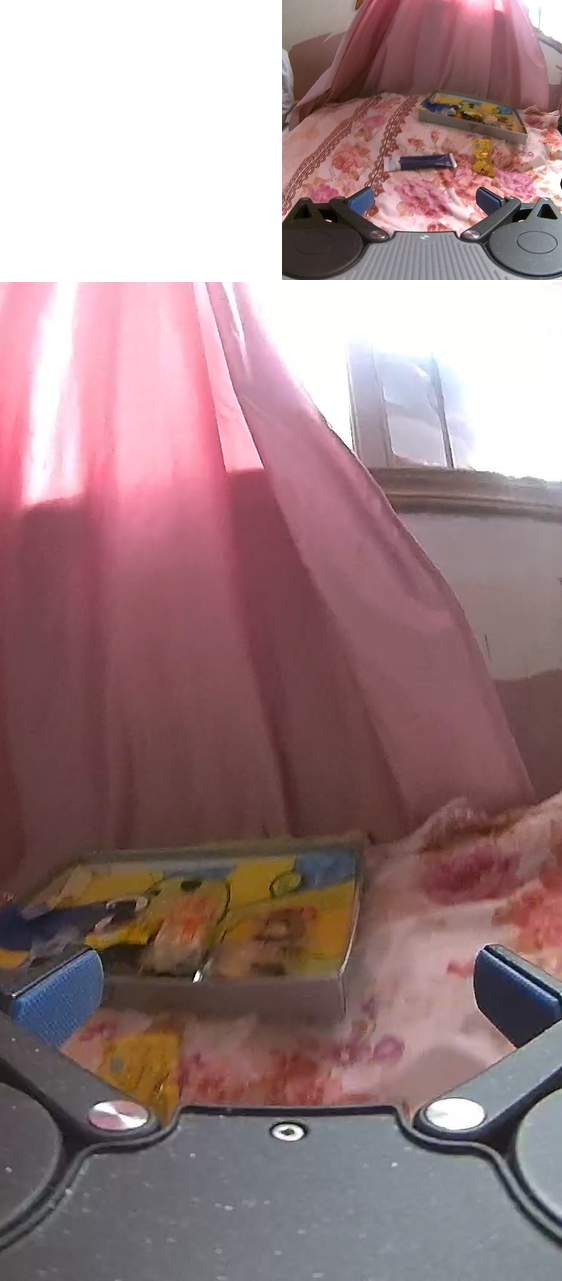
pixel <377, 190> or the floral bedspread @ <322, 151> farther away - The floral bedspread @ <322, 151>
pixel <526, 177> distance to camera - 37.0cm
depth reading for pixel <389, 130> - 43.2cm
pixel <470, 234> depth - 5.8cm
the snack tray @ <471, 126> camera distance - 44.9cm
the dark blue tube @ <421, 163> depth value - 37.7cm
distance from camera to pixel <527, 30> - 45.0cm
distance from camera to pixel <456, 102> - 63.7cm
